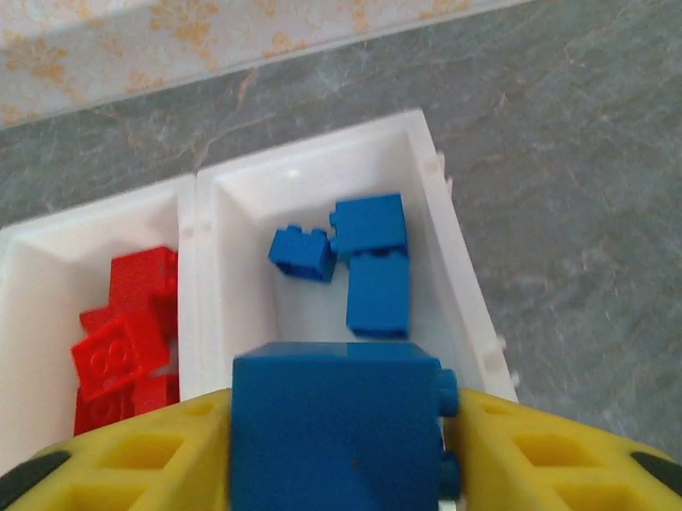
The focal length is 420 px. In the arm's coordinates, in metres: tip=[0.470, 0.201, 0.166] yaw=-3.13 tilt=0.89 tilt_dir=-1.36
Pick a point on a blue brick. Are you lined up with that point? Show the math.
Blue brick: pixel (336, 415)
Where the gripper would land if lowered straight down: (346, 408)
Error right in the image ≈ 0.003 m
Error up in the image ≈ -0.002 m
Image right, in the arm's axes = (cos(yaw), sin(yaw)) = (cos(-3.13), sin(-3.13)) = (-1.000, -0.012)
Image up, in the arm's axes = (-sin(yaw), cos(yaw)) = (0.012, -1.000)
Move = error right × image right + error up × image up = 0.003 × (-1.000, -0.012) + (-0.002) × (0.012, -1.000) = (-0.003, 0.002) m
Goal = tip + move = (0.470, 0.201) + (-0.003, 0.002) = (0.467, 0.203) m
Distance to move = √((-0.003)² + 0.002²) = 0.004 m
Lined up (within 0.02 m)? 0.004 < 0.02, so yes
